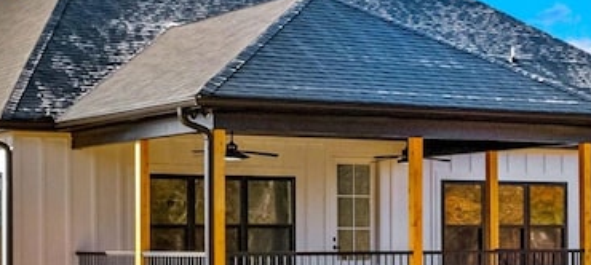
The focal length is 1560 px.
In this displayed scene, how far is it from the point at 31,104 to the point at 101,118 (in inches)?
65.0

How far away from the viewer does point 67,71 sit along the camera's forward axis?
822 inches

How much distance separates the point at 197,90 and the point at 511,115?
4073 millimetres

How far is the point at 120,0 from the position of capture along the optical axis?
2341cm

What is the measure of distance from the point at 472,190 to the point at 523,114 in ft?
18.4

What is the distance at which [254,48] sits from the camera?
1805 cm

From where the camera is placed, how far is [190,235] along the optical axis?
20935mm

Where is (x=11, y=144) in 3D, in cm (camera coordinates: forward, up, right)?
(1961, -15, -357)

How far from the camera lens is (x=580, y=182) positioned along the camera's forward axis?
19.5 metres

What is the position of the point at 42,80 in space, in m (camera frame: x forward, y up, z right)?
(20.41, 0.68, -3.32)

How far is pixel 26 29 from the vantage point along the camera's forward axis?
886 inches

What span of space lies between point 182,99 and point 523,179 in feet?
30.0

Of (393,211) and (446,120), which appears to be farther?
(393,211)

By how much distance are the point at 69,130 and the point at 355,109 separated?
4.14 meters

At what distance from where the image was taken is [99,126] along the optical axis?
19.1m

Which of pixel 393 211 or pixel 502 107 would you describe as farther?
pixel 393 211

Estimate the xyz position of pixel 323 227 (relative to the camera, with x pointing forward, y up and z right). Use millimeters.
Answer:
(22010, -1339, 394)

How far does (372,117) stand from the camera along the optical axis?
17.9m

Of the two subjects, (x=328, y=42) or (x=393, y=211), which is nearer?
(x=328, y=42)

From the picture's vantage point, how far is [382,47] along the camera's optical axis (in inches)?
766

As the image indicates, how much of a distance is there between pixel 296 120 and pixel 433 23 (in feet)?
32.5
